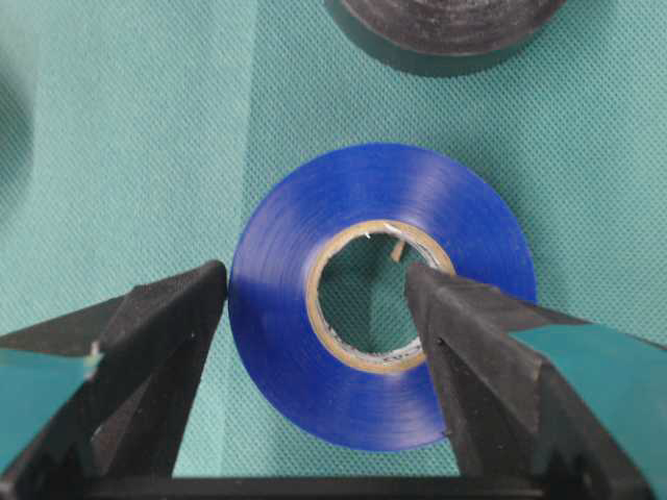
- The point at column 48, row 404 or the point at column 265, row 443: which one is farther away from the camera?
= point at column 265, row 443
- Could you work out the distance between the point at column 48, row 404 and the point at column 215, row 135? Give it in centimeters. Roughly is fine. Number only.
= 12
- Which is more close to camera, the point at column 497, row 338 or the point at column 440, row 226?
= point at column 497, row 338
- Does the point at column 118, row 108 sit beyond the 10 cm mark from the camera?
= Yes.
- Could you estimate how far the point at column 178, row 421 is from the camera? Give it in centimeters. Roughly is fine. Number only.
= 13
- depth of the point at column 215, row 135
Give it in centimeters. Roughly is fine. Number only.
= 18
